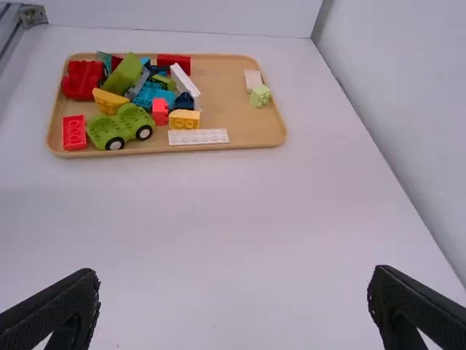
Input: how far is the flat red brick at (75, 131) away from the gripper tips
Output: 42.8 centimetres.
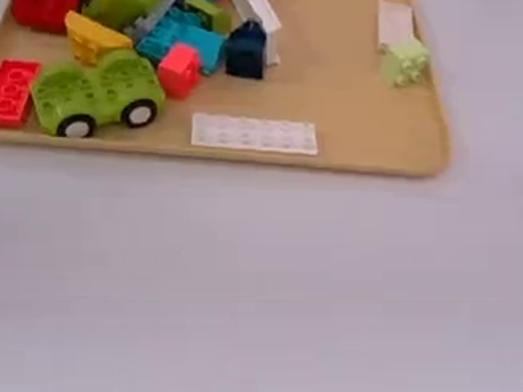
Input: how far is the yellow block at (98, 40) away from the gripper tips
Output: 43.8 centimetres.
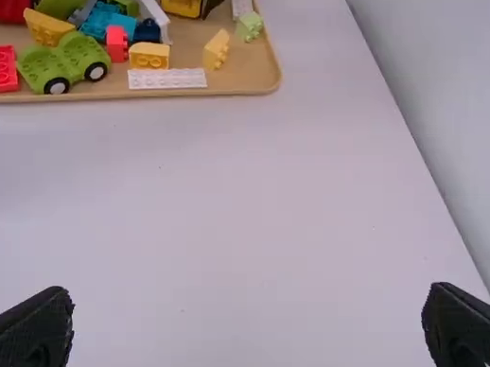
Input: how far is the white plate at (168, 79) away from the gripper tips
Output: 41.0 centimetres.
